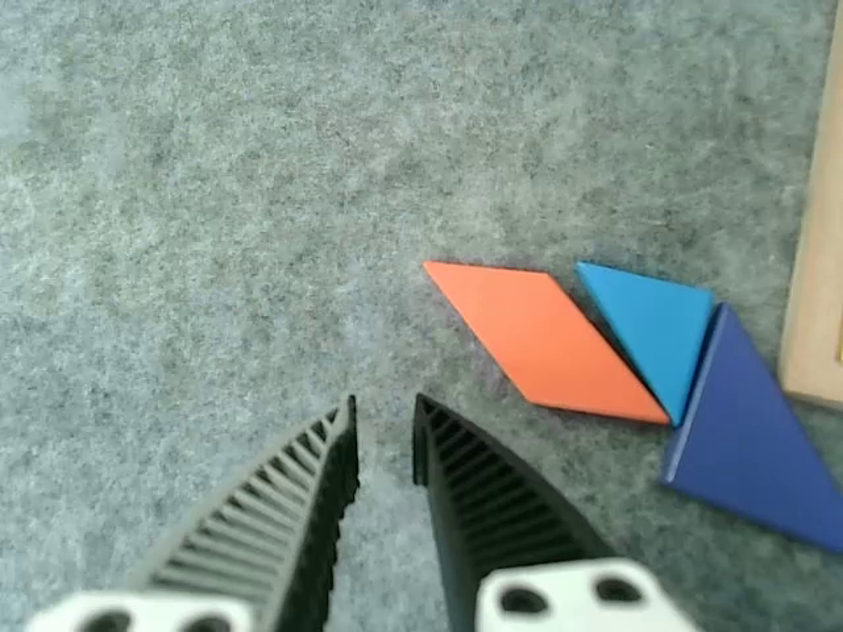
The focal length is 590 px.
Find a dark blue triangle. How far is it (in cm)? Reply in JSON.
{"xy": [742, 454], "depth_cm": 13.8}
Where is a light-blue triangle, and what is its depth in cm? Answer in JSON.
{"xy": [656, 316], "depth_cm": 14.7}
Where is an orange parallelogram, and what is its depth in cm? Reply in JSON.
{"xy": [543, 341], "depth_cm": 15.2}
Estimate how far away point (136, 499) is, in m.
0.169
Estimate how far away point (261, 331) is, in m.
0.172
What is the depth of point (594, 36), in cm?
17.3
